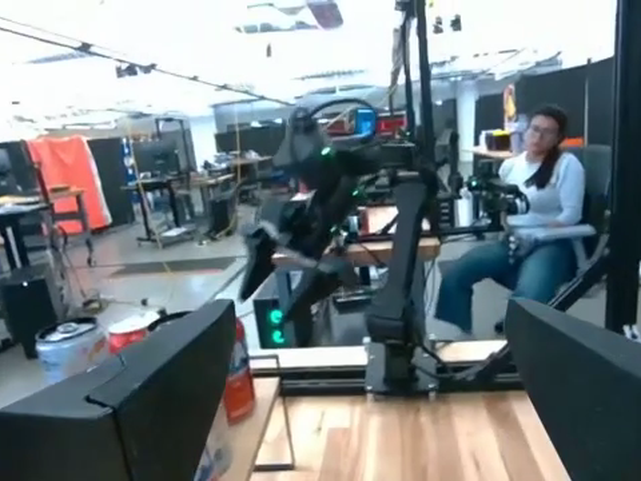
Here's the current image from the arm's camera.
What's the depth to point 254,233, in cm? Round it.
Estimated at 57 cm.
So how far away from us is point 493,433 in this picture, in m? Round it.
Maybe 0.64 m.
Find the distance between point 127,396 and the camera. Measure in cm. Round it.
Its depth is about 6 cm.
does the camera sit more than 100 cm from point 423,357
No
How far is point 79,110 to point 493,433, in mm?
Around 5896 mm, point to point.
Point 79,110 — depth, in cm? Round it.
About 527 cm.
